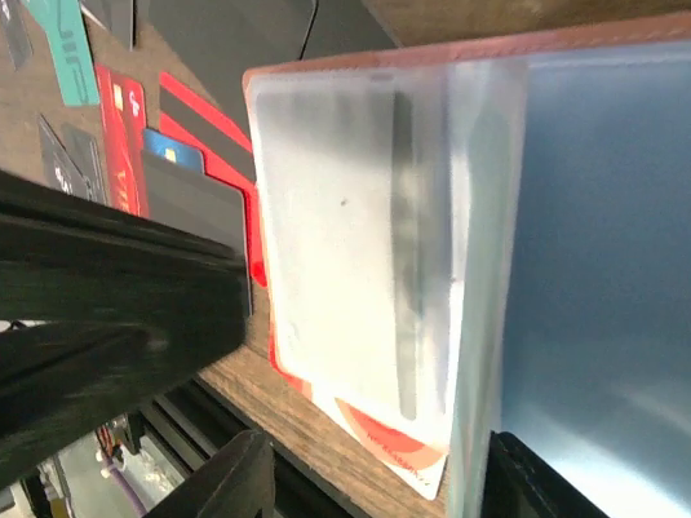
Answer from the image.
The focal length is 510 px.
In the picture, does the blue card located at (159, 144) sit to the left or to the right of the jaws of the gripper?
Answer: left
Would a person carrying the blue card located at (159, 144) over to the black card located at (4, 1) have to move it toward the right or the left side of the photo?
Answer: left
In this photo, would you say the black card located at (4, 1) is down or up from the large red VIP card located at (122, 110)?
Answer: up
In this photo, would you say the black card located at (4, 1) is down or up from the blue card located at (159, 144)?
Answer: up
